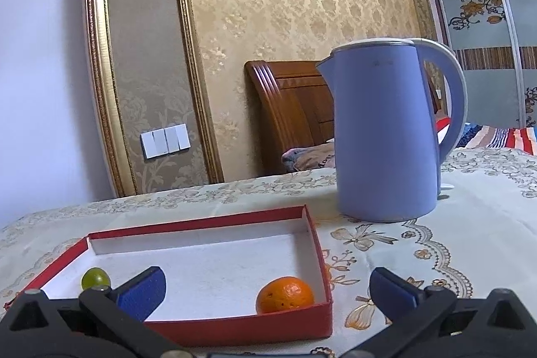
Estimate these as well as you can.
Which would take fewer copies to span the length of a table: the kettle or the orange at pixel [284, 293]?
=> the kettle
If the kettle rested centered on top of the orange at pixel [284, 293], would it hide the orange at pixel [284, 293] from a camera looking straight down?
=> yes
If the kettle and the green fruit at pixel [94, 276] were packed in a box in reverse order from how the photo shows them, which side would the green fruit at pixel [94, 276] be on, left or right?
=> right
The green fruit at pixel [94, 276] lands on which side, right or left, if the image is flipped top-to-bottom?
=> left
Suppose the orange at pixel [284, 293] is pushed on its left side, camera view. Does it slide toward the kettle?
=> yes
